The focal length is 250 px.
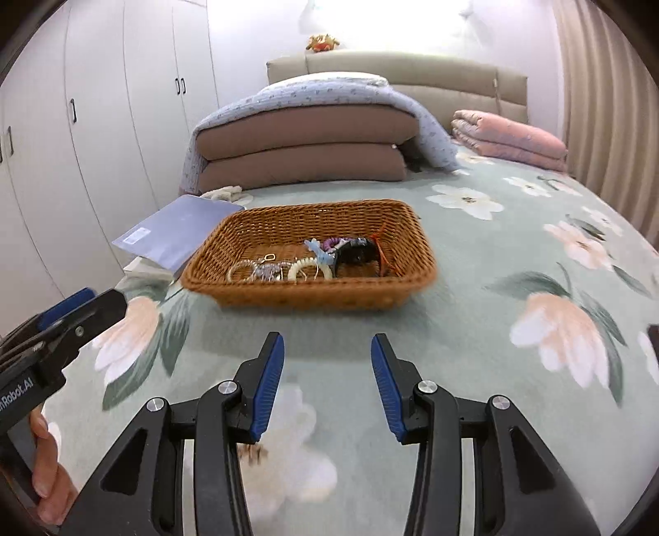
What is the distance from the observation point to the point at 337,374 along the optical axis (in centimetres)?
22.6

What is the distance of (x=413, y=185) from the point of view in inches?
23.95

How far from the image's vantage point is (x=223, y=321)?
0.953ft

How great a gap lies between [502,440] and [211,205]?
61.2 centimetres

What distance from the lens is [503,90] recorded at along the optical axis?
1.084 m

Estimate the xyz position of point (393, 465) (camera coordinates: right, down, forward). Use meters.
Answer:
(0.051, 0.149, 0.152)

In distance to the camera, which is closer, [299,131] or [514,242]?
[514,242]

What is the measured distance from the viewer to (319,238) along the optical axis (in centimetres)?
38.8

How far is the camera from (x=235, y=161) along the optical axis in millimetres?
641

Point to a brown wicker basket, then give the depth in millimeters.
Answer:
(231, 268), 338 millimeters

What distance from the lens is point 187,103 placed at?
1228 millimetres

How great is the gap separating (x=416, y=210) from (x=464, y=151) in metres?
0.851

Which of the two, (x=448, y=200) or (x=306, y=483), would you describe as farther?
(x=448, y=200)

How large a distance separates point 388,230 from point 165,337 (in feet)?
1.152

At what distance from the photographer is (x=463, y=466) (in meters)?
0.137

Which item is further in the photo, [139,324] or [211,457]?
[139,324]

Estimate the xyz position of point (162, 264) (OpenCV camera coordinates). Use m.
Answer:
(-0.275, -0.016, 0.355)

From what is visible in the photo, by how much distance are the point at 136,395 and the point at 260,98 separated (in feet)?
2.295
